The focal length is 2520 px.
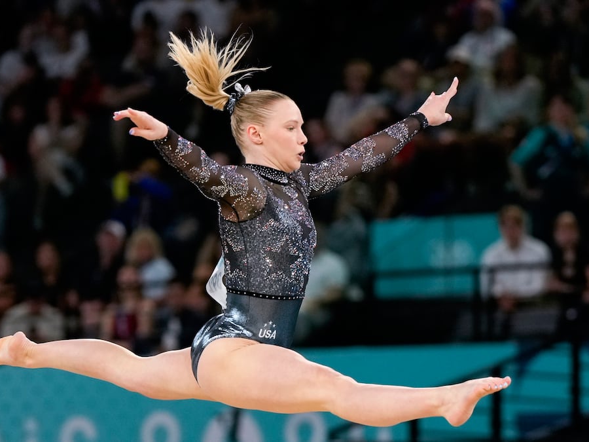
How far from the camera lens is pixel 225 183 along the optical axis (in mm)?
7789

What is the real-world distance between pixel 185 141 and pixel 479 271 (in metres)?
6.98

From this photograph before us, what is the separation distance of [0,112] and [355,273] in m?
6.37

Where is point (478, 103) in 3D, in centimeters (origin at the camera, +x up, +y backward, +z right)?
(78, -1656, 121)

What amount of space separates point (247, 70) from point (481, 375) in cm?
605

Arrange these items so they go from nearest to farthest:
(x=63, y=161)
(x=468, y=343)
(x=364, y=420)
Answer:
(x=364, y=420)
(x=468, y=343)
(x=63, y=161)

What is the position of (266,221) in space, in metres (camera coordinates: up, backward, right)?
(0.00, -8.05, -0.09)

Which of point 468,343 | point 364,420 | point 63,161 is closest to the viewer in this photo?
point 364,420

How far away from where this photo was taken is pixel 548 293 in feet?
47.1

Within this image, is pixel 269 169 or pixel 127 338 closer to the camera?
pixel 269 169

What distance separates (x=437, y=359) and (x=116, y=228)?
12.0 feet

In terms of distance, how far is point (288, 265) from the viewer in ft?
26.7

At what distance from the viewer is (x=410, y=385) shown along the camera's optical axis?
1474 cm

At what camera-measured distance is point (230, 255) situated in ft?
26.9

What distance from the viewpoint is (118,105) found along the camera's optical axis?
807 inches

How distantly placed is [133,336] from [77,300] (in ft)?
2.87

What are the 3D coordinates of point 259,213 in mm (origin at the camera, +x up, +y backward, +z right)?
(25, -8039, -112)

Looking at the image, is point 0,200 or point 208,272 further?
point 0,200

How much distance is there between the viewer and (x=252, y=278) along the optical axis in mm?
8109

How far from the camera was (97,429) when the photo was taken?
52.6 feet

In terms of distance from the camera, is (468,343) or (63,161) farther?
(63,161)

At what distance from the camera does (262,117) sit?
828 centimetres

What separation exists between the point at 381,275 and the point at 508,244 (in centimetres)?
83
